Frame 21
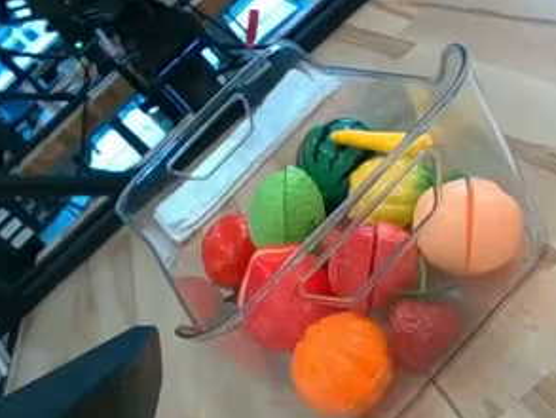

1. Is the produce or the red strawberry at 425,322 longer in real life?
the produce
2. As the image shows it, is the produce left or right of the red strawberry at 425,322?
left
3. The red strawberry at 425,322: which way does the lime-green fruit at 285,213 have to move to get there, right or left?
right
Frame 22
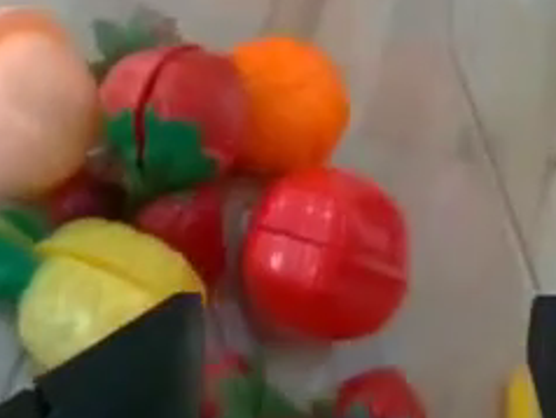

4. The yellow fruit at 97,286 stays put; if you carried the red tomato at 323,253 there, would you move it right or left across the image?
left
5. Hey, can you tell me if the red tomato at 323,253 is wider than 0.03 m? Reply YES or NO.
YES
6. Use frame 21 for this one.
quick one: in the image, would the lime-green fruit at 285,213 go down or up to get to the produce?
down
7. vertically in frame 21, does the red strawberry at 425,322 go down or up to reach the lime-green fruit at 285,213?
up
